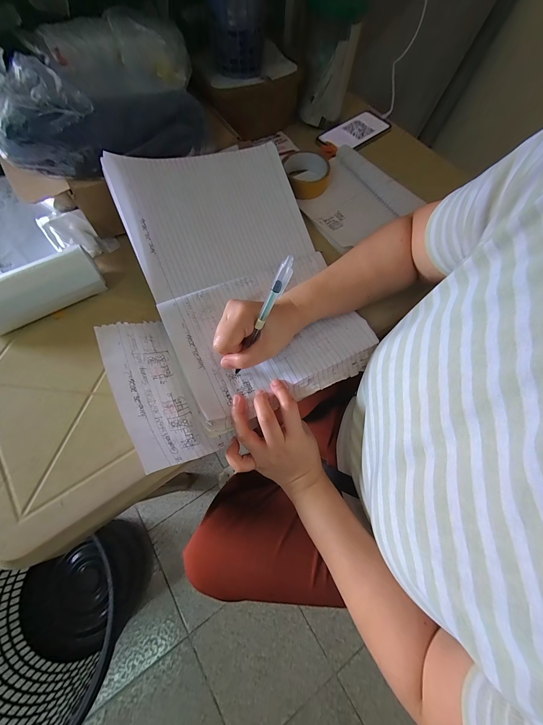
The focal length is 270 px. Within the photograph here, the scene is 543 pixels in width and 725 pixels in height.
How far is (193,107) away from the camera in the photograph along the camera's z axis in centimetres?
36.8

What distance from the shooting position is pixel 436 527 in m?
0.191

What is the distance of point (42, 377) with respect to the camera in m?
0.327

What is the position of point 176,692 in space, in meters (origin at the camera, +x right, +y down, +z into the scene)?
(-0.251, 0.869, 0.706)

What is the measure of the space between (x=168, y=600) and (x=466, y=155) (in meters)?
2.023

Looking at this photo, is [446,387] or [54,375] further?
[54,375]

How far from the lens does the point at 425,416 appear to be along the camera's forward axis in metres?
0.220

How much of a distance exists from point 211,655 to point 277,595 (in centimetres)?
57.0

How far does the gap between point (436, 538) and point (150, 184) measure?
18.86 inches

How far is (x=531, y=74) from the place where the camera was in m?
0.910

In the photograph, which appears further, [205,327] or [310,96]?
[310,96]

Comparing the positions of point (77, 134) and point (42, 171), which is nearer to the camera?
point (77, 134)

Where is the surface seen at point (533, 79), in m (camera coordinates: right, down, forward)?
(0.908, -0.981, 0.929)

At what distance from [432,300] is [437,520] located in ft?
0.598

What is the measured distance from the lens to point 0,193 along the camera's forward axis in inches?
17.19

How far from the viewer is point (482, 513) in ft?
0.561

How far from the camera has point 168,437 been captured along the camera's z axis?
290 mm

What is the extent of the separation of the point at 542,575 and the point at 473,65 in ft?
4.381

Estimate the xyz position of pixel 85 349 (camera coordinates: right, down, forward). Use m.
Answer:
(-0.240, -0.017, 0.344)

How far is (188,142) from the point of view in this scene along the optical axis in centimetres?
37.9

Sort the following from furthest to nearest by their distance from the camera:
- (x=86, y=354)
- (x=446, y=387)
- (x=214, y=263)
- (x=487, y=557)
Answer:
1. (x=214, y=263)
2. (x=86, y=354)
3. (x=446, y=387)
4. (x=487, y=557)

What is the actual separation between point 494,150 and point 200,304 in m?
1.592

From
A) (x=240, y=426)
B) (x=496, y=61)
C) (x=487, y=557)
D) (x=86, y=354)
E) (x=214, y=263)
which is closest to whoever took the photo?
(x=487, y=557)
